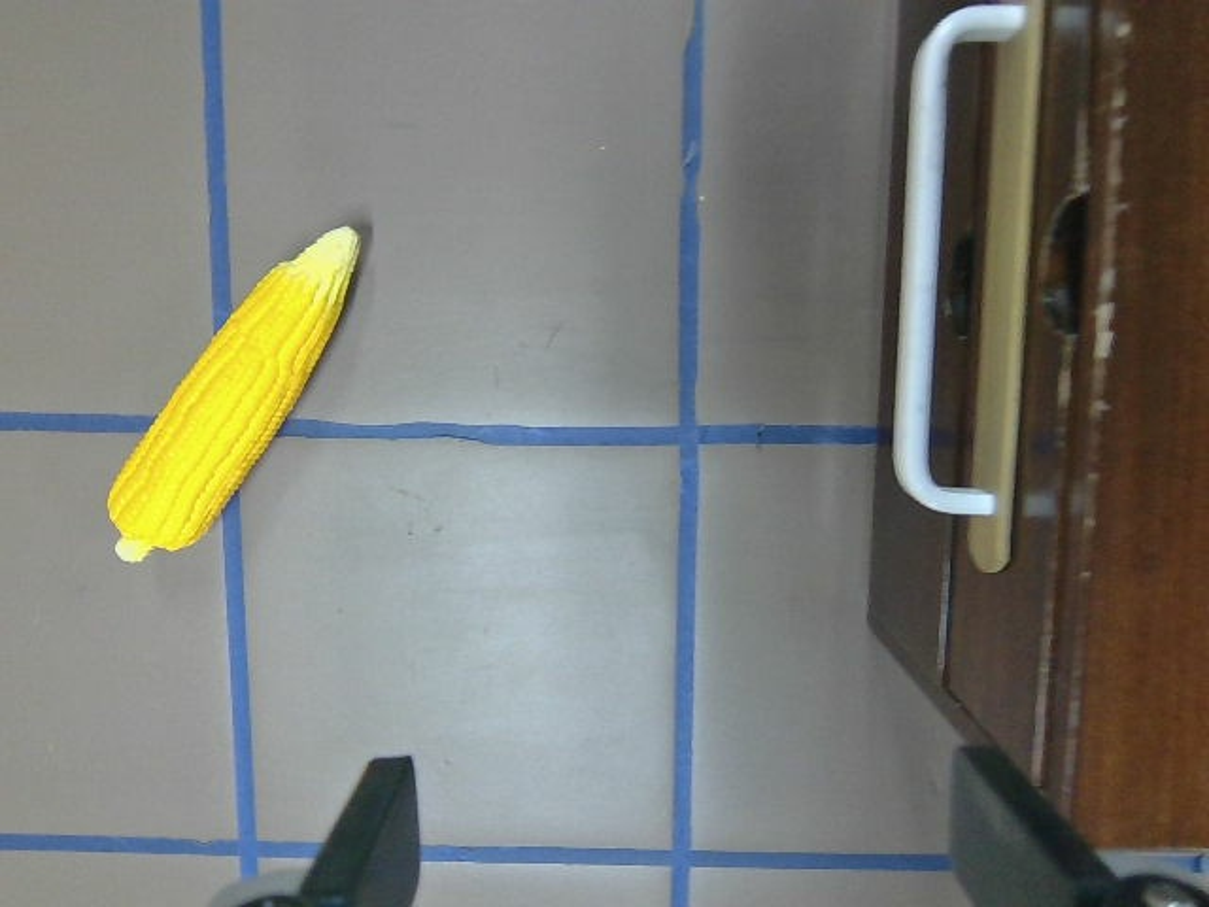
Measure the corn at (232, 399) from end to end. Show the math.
Actual span ≈ 19.6 cm
Edge pixels: (123, 558), (352, 229)
Apparent span = √((352 − 123)² + (558 − 229)²) = 401 px
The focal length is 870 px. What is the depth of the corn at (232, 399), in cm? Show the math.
Depth = focal length × actual span ÷ apparent span = 870 × 19.6 ÷ 401 = 42.5 cm
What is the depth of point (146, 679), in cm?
47.3
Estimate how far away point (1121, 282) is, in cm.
24.8
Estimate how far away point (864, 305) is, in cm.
44.2
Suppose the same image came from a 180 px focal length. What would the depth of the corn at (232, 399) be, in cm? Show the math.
Depth = focal length × actual span ÷ apparent span = 180 × 19.6 ÷ 401 = 8.8 cm
